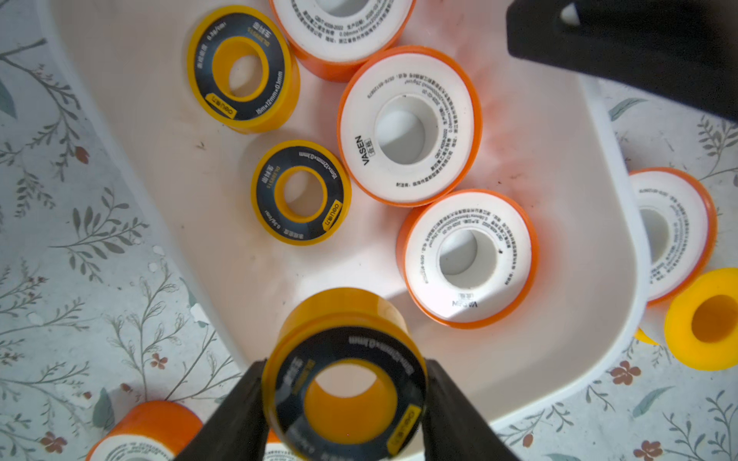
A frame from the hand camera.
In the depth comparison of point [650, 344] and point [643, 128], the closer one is point [643, 128].
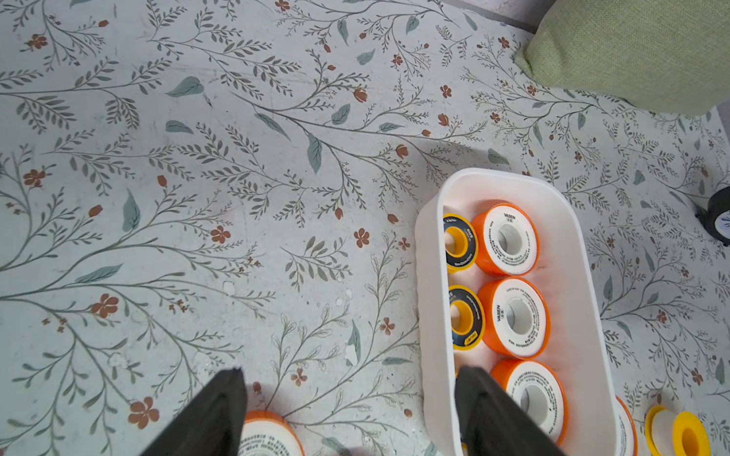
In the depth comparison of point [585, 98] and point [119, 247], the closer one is point [119, 247].
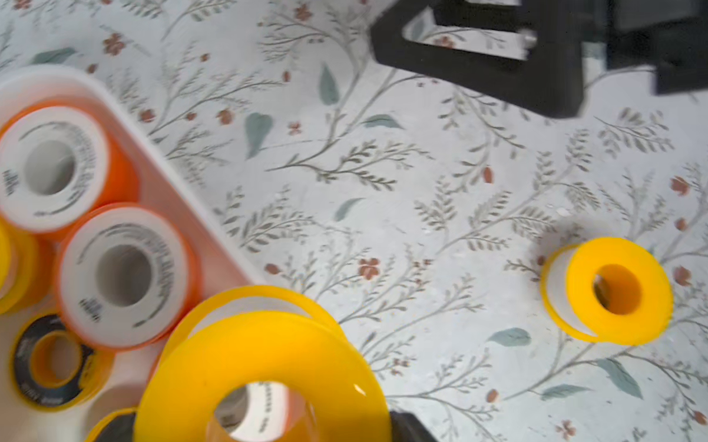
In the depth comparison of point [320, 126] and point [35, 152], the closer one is point [35, 152].
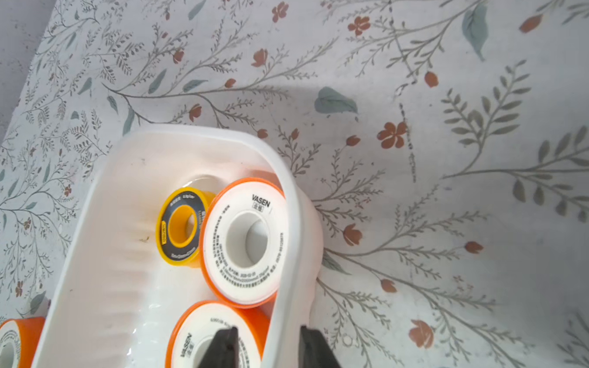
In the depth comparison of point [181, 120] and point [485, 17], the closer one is point [485, 17].
